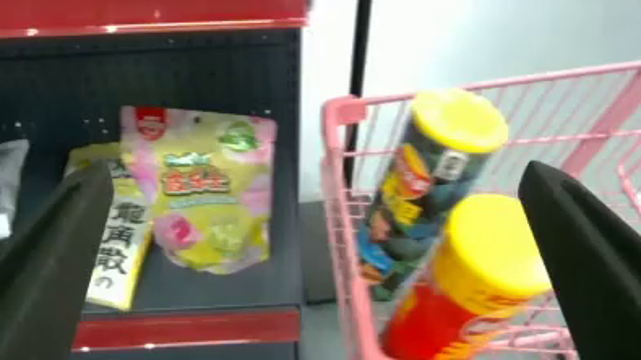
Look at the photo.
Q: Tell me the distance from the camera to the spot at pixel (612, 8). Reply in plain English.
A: 2.31m from the camera.
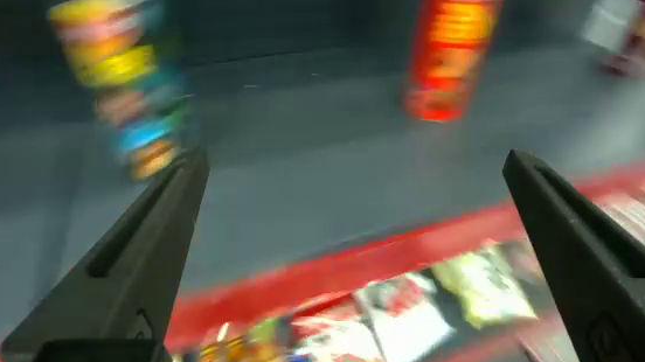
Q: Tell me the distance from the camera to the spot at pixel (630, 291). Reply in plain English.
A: 0.07m from the camera.
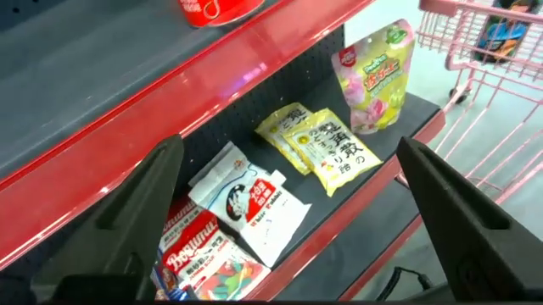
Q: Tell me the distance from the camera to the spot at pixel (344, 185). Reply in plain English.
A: 0.56m from the camera.
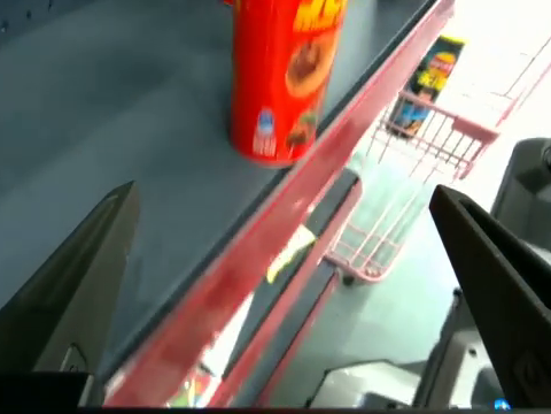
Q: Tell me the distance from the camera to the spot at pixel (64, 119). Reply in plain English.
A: 0.28m from the camera.
